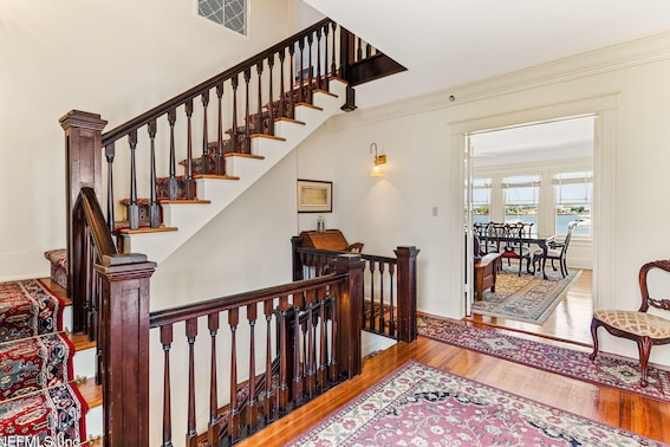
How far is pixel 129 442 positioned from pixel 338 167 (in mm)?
4246

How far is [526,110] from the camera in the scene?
3427 millimetres

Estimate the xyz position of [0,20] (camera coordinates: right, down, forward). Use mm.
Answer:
(-2501, -1516, 2430)

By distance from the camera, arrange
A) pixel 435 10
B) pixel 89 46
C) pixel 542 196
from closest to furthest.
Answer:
pixel 435 10 < pixel 89 46 < pixel 542 196

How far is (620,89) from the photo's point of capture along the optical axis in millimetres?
2941

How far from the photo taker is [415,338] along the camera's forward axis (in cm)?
335

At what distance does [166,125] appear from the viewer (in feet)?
10.9

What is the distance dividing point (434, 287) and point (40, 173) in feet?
13.2

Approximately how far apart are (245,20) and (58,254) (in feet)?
10.6

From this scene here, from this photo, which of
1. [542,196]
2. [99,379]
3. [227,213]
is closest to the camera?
[99,379]

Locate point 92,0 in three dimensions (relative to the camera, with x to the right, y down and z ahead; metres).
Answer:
(-2.13, -1.96, 2.86)

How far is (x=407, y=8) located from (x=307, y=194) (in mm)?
2864

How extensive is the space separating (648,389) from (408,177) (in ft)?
9.38

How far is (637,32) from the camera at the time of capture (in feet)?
8.83

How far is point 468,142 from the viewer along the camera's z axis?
3933 mm

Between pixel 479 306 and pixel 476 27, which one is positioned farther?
pixel 479 306

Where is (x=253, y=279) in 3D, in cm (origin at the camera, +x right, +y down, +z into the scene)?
(-98, 67, 408)

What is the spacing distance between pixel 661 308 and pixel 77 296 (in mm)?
4141

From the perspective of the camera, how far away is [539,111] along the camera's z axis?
335 cm

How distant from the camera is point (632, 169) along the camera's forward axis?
291 cm

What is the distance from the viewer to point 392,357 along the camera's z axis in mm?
3009

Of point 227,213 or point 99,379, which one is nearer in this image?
point 99,379

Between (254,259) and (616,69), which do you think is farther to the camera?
(254,259)
